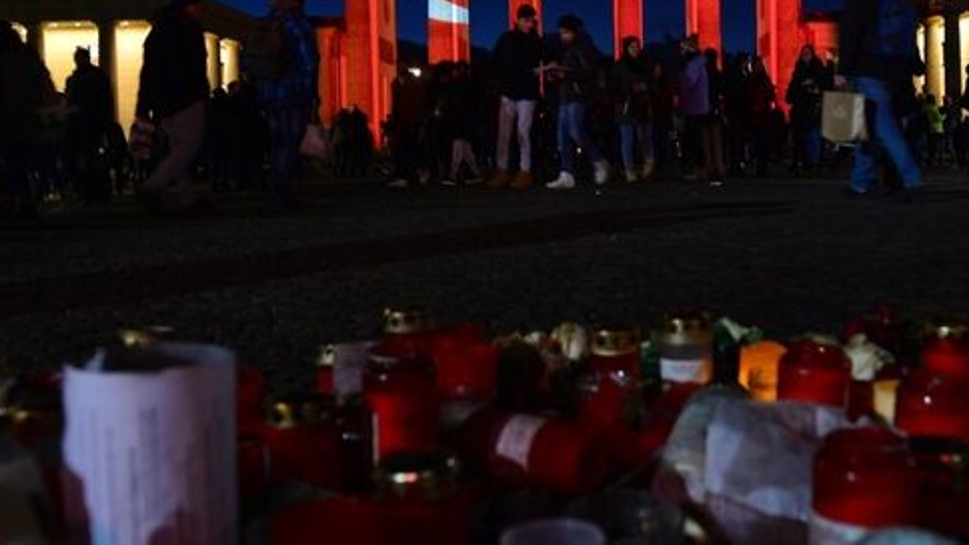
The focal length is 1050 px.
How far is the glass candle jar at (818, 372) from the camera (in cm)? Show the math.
Endpoints: (777, 373), (850, 373)
True size ≈ 10.0 cm
Size in pixels = 850 − 777 = 73 px
Distance = focal length × true size / size in pixels = 1050 × 10.0 / 73 = 143.8 cm
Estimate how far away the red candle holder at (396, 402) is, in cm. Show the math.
Endpoints: (381, 346), (400, 452)
True size ≈ 13.6 cm
Size in pixels = √((400 − 381)² + (452 − 346)²) = 108 px
Distance = focal length × true size / size in pixels = 1050 × 13.6 / 108 = 132.2 cm
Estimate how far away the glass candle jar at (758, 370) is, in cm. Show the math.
Endpoints: (764, 339), (764, 401)
True size ≈ 10.5 cm
Size in pixels = 401 − 339 = 62 px
Distance = focal length × true size / size in pixels = 1050 × 10.5 / 62 = 177.8 cm
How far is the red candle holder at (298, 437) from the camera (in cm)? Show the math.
Endpoints: (311, 395), (311, 485)
True size ≈ 10.9 cm
Size in pixels = 485 − 395 = 90 px
Distance = focal length × true size / size in pixels = 1050 × 10.9 / 90 = 127.2 cm
